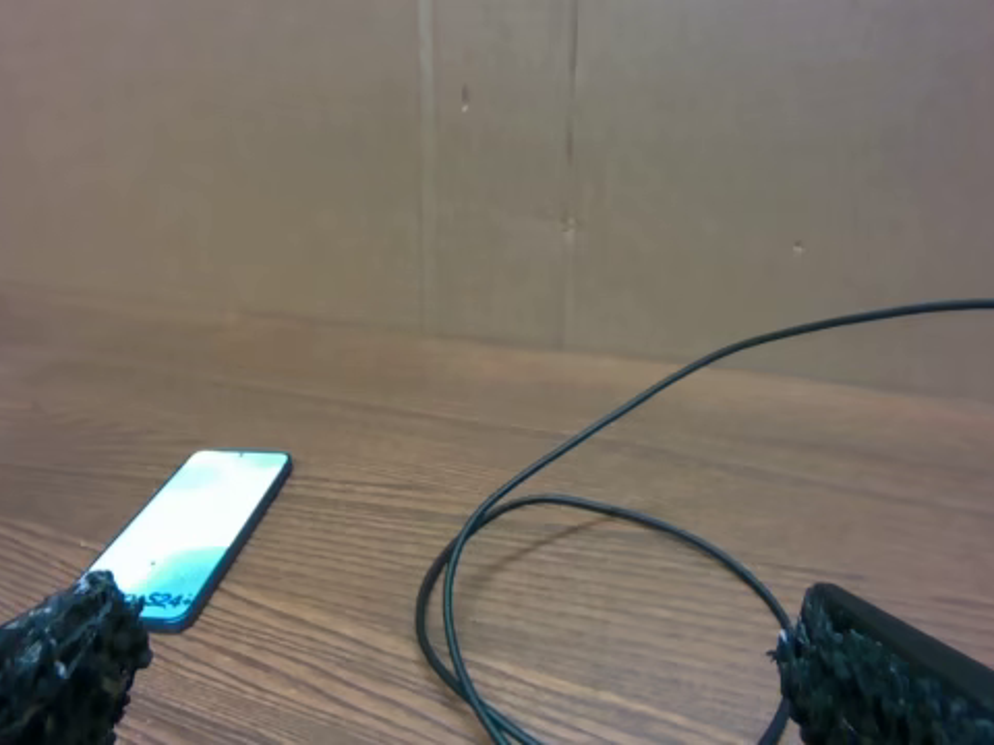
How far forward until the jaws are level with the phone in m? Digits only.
0.232

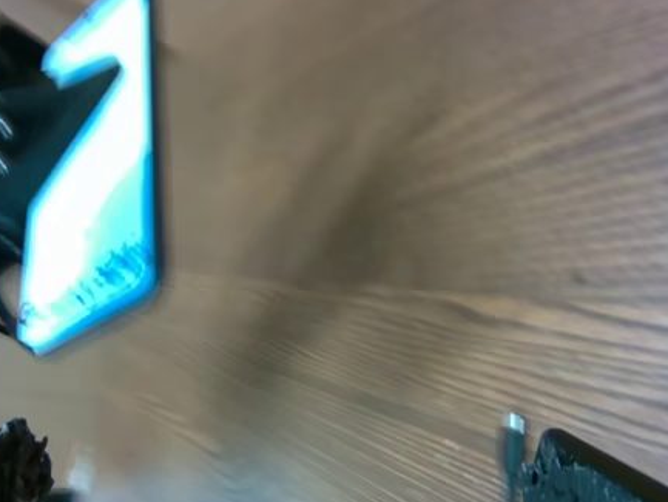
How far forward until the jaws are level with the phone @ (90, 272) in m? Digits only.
0.079

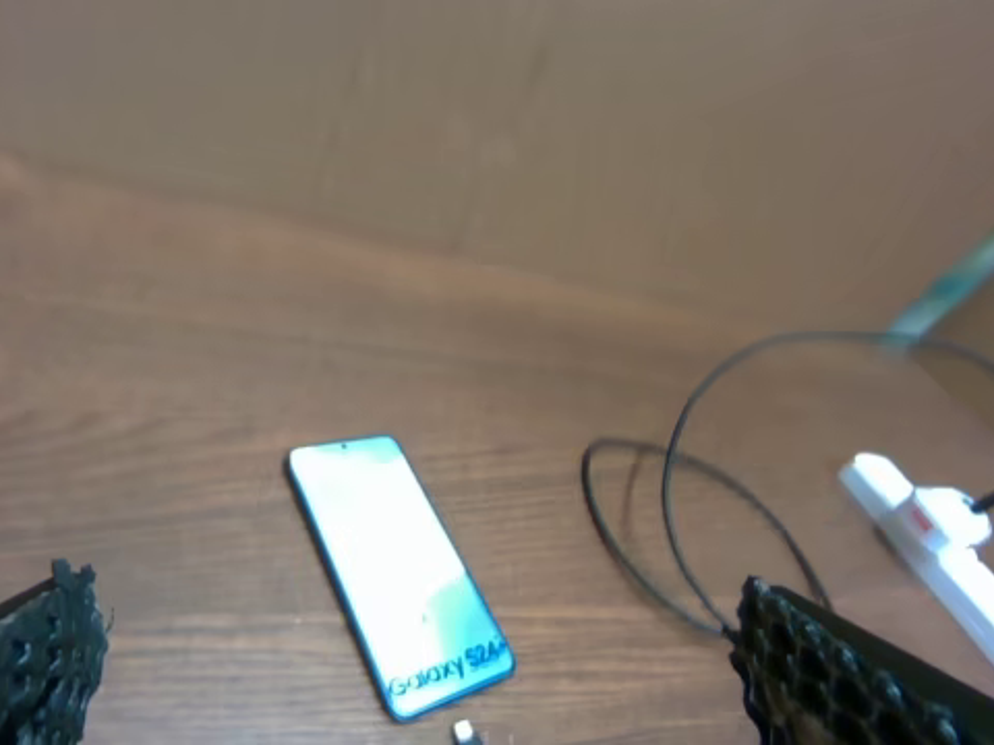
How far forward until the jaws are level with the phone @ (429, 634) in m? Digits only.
0.176

